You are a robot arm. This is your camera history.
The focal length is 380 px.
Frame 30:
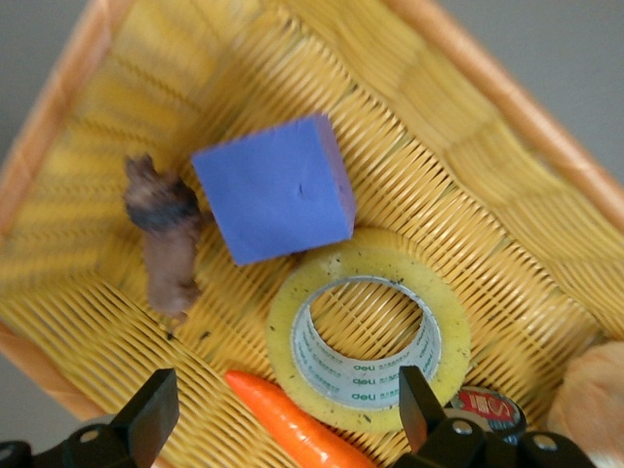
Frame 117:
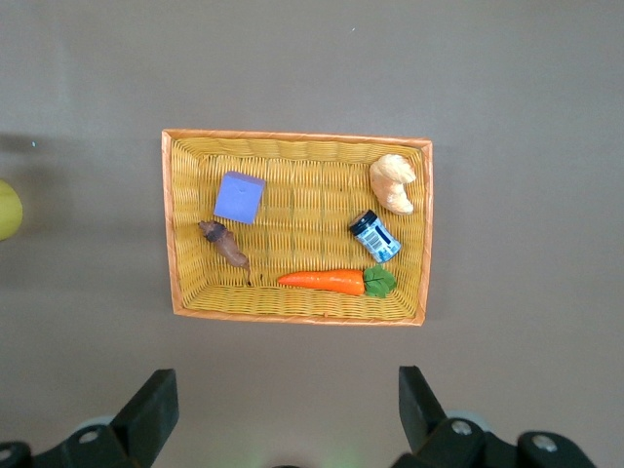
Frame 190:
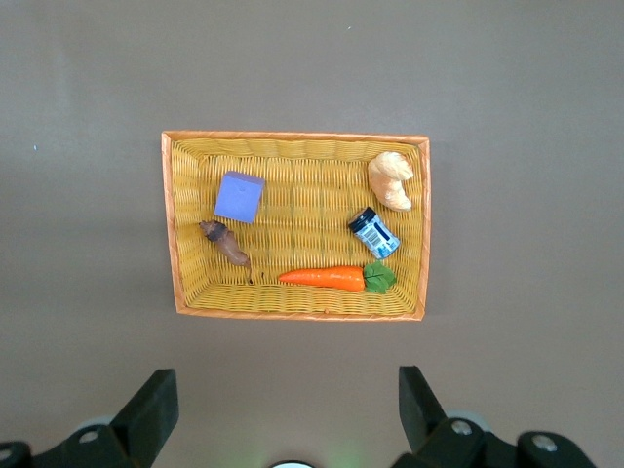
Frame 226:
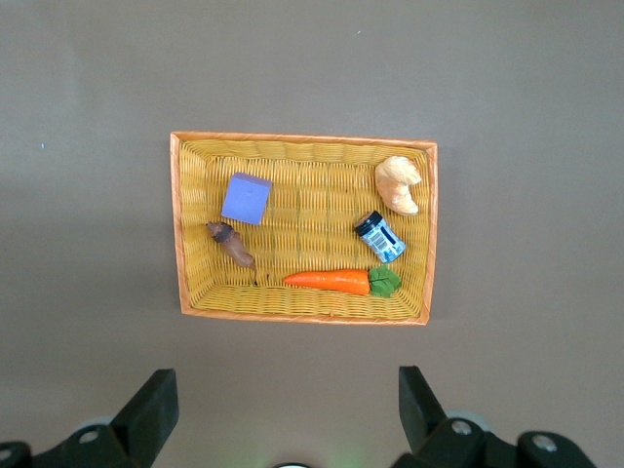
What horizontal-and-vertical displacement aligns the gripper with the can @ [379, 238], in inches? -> 4.6 to the right; 0.2 up
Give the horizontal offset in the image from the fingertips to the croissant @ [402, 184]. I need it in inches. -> 5.6 to the right
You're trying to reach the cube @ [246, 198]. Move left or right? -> left
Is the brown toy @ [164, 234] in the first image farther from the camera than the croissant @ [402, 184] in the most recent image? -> No.
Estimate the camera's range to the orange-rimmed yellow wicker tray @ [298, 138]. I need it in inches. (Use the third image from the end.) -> 21.0
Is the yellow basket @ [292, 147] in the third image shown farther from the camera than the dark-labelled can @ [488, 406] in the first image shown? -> Yes.
